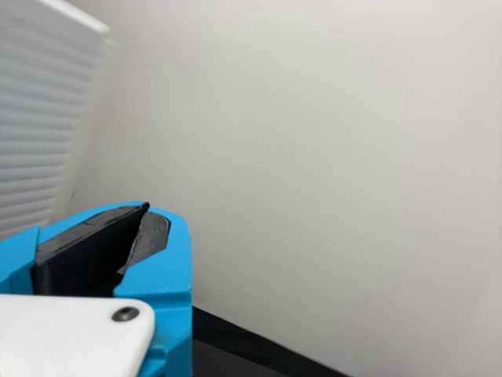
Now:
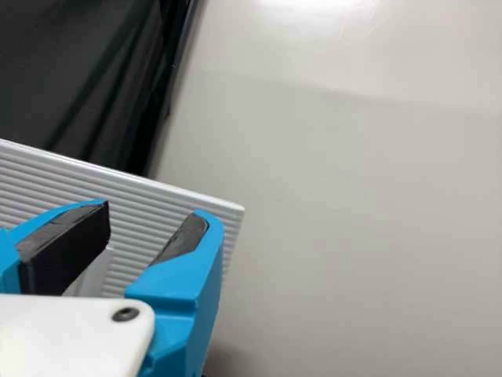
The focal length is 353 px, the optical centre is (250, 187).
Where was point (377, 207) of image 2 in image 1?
[318, 102]
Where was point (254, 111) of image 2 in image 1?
out of view
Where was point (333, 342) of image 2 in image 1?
[243, 243]
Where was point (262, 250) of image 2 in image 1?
[176, 136]
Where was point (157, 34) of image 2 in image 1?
out of view
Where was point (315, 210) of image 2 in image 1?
[246, 96]
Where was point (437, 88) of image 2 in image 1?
out of view
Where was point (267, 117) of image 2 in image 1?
out of view
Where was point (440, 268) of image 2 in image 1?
[368, 178]
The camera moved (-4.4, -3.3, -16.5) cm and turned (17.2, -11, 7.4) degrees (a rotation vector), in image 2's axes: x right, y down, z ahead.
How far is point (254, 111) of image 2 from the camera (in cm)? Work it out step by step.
In image 1: out of view, so can't triangulate
Depth by eye ≈ 108.2 cm
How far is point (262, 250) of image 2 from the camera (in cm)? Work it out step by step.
In image 1: (176, 136)
Lens distortion: small
Corrected for the turn = (176, 136) rotated by (-17.2, 11, -7.4) degrees = (246, 248)
Parallax in x = 246 - 262 = -16 px
Pixels from centre = 246 - 250 = -4 px
Depth = (focal length · move right - pixels from centre · move ahead) / parallax = (353 · (-4.4) - (-4) · (-16.5)) / (-16) = (-1553.2 - 66) / (-16) = -1619.2 / (-16) = 101.2 cm
